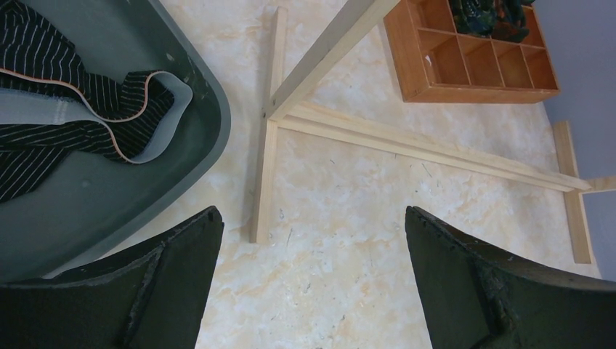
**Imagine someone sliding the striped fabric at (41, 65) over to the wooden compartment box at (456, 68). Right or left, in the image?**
right

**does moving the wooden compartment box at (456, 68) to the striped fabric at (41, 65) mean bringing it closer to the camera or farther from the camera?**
closer

